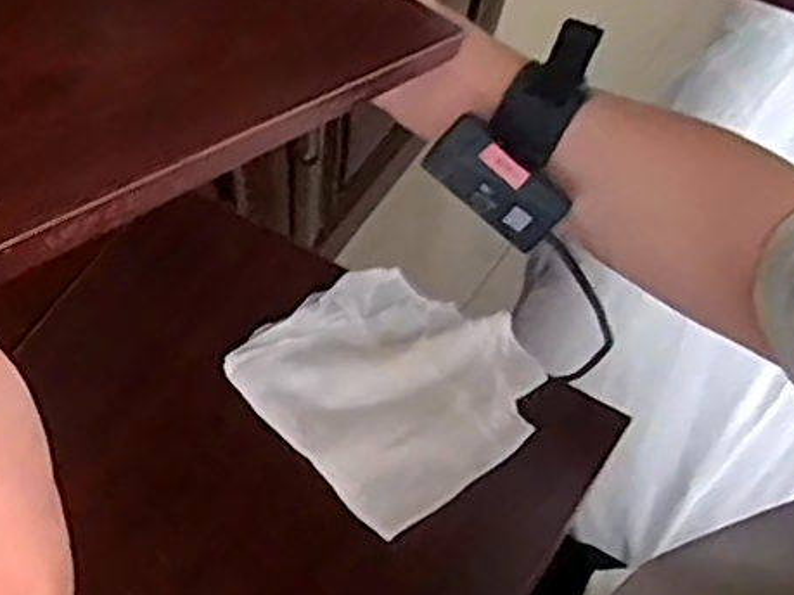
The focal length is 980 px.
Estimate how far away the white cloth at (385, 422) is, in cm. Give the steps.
Edges: (314, 470), (509, 314)
Actual size ≈ 15.7 cm
Size in pixels = √((509 − 314)² + (470 − 314)²) = 250 px
Depth = focal length × actual size / size in pixels = 980 × 15.7 / 250 = 61.5 cm
